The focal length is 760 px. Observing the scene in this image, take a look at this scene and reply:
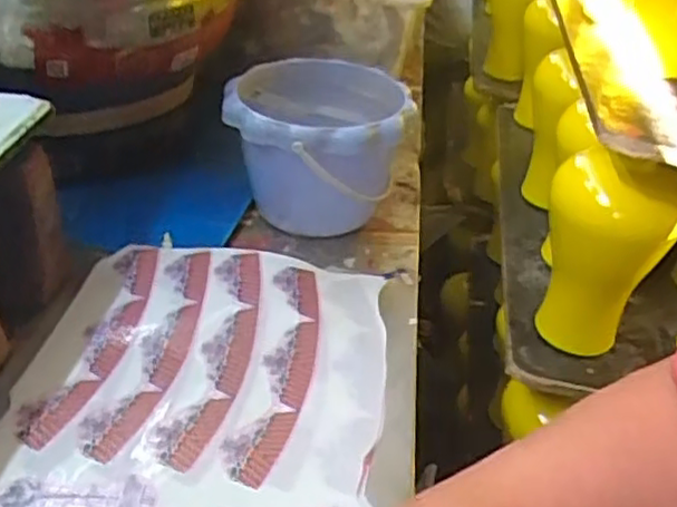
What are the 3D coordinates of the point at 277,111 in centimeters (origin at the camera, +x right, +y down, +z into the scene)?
(-5.9, -13.6, 72.7)

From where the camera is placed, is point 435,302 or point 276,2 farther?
point 435,302

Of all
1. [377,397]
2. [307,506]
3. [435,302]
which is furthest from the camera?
[435,302]

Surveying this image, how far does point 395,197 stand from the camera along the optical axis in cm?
77.1

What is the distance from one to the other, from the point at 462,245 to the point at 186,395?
955mm

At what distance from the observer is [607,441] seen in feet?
1.080

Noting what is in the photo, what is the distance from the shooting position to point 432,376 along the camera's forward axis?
1.169 meters

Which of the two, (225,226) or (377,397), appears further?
(225,226)

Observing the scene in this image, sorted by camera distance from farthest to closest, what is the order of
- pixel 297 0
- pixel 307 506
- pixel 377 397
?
pixel 297 0
pixel 377 397
pixel 307 506

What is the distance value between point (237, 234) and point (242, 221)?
0.70 inches

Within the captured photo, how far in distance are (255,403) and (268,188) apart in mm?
211

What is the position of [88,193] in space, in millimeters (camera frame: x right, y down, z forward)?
(-223, -54, 673)

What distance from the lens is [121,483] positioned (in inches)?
16.85

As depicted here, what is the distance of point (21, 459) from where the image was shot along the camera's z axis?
1.431 feet

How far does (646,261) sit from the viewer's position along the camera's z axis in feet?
1.978

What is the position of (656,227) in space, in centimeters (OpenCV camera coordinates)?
(24.7, -2.0, 58.9)

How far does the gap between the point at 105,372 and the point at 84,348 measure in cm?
3.2

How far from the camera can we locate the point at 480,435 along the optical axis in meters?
1.177

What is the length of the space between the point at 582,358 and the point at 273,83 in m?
0.380

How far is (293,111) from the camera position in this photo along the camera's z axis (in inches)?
28.49

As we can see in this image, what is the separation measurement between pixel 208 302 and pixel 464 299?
935mm

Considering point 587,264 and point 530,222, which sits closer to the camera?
point 587,264

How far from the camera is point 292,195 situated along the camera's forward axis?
633mm
